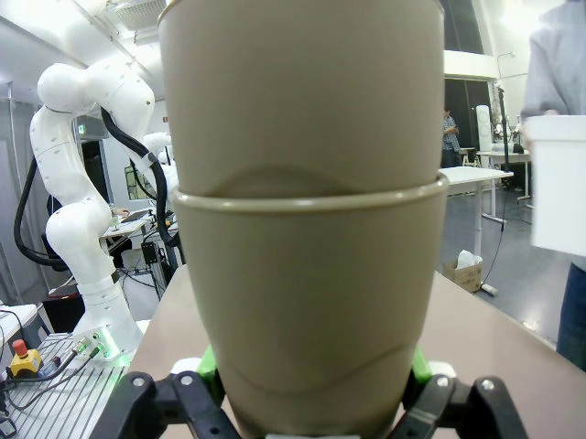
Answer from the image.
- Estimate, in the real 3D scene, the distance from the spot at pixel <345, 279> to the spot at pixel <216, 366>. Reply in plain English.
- My estimate is 2 inches.
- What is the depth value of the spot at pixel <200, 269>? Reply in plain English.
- 3 inches.
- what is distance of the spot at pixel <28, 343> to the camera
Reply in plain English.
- I'd say 28 inches.
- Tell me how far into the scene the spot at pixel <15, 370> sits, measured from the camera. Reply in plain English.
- Roughly 23 inches.
